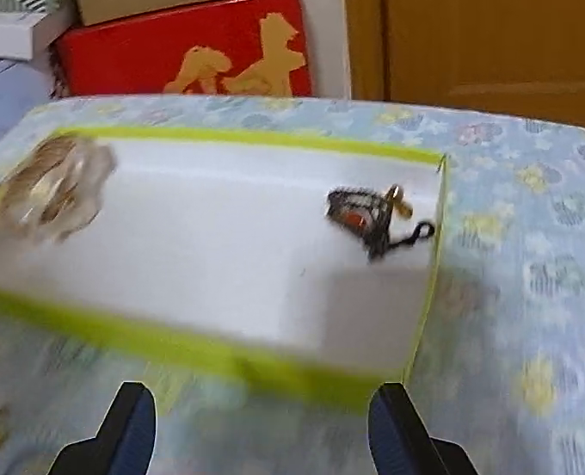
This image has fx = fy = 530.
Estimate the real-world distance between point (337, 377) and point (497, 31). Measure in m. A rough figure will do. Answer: About 0.94 meters.
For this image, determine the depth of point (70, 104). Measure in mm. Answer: About 463 millimeters.
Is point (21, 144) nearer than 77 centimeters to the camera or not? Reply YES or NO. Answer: YES.
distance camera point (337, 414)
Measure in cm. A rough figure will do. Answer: About 21 centimeters.
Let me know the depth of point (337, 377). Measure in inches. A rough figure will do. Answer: About 8 inches.
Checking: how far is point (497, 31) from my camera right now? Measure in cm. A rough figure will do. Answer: About 92 centimeters.
